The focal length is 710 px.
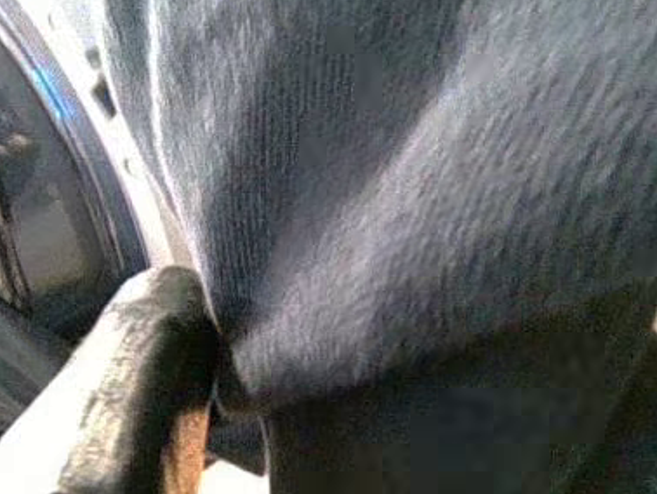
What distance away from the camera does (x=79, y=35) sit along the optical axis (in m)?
0.329

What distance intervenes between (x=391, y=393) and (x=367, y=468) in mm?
12

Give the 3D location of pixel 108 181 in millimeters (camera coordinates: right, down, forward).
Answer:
(-109, -32, 350)

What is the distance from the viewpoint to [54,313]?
36.3 cm

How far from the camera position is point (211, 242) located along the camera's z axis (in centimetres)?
7.4

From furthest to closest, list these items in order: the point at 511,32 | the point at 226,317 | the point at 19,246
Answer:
the point at 19,246 > the point at 226,317 > the point at 511,32

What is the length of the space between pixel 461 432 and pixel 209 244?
0.032 metres

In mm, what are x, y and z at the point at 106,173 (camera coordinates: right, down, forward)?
(-109, -36, 349)

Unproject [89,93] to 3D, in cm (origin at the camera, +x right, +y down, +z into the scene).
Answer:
(-11.3, -7.2, 33.6)

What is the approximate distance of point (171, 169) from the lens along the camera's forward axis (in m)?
0.081

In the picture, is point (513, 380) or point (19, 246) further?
point (19, 246)

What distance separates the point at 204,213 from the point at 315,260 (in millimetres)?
16

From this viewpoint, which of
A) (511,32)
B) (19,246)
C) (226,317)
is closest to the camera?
(511,32)

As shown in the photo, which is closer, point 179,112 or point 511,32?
point 511,32

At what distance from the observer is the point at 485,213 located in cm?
5.3

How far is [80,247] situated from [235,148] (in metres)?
0.311

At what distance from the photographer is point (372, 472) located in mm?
71

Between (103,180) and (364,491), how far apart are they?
0.304 metres

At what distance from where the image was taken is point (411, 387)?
0.062 meters

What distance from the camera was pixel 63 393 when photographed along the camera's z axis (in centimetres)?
6.3

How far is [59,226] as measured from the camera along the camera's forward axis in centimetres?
35.5

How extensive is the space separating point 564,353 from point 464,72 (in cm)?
2.4
